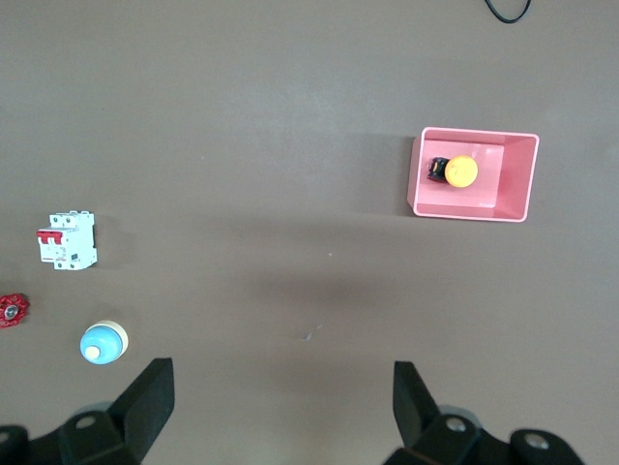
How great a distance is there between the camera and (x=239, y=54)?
506mm

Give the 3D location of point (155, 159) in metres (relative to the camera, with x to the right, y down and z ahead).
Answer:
(-0.224, -0.107, 0.533)

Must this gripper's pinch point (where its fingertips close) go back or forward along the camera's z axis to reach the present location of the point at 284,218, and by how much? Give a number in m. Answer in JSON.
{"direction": "forward", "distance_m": 0.383}

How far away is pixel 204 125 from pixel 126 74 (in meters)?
0.126

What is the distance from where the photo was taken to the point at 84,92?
0.517 m

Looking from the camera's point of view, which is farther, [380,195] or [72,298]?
[72,298]

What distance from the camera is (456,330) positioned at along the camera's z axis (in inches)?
22.58

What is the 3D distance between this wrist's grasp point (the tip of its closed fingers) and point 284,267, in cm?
39.7

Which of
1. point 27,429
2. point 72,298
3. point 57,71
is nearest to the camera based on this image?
point 57,71

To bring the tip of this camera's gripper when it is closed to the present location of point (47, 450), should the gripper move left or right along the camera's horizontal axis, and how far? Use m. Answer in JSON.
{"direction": "left", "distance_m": 0.059}

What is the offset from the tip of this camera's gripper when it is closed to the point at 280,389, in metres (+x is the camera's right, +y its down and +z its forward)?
(-0.039, 0.189, 0.432)

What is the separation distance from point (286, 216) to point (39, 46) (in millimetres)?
409

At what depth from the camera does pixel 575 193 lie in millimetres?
534

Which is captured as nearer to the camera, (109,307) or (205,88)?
(205,88)

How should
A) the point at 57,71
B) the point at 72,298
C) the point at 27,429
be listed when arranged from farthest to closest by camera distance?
the point at 27,429 → the point at 72,298 → the point at 57,71

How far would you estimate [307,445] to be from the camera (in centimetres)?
61.3

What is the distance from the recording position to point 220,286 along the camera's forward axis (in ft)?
1.857

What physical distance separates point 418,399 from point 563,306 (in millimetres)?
568

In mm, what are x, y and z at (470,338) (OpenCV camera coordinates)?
(245, 161, 575)

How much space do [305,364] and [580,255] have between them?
44.6cm

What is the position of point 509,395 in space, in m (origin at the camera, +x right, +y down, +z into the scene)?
(0.315, 0.258, 0.592)

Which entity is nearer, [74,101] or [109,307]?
[74,101]

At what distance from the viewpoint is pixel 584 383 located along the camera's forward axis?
1.923 feet

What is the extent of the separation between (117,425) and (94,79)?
21.44 inches

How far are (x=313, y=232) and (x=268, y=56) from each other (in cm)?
24.9

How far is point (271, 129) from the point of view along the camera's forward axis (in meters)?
0.523

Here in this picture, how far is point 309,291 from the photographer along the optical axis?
1.855ft
